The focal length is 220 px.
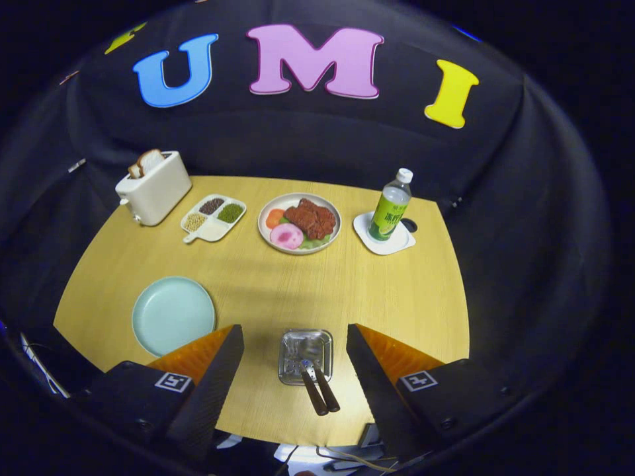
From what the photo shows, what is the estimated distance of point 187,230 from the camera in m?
0.49

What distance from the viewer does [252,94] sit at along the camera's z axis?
17.69 inches

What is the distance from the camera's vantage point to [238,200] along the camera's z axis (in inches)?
22.62

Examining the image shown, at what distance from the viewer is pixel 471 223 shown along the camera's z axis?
2.438 feet

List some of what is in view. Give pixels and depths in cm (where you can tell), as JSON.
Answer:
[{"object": "square wire cutlery holder", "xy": [304, 356]}, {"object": "empty pale-blue round plate", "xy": [173, 315], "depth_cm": 34.1}]

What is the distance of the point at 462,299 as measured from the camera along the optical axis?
398 mm

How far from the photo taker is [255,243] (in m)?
0.49

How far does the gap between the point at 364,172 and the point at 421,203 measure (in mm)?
216

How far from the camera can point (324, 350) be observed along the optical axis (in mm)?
255

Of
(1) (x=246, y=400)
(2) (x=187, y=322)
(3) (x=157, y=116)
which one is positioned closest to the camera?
(1) (x=246, y=400)

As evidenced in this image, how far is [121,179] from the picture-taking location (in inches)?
26.11

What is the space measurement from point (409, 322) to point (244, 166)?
0.71m

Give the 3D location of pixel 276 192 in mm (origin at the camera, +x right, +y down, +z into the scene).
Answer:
(-121, -158, 623)

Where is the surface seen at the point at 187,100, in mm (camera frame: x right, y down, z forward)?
(-374, -490, 433)

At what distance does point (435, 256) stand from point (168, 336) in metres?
0.63

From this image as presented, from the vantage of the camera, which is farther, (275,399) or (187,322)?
(187,322)

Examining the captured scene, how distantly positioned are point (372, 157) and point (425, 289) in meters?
0.47

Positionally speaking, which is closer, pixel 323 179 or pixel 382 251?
pixel 382 251
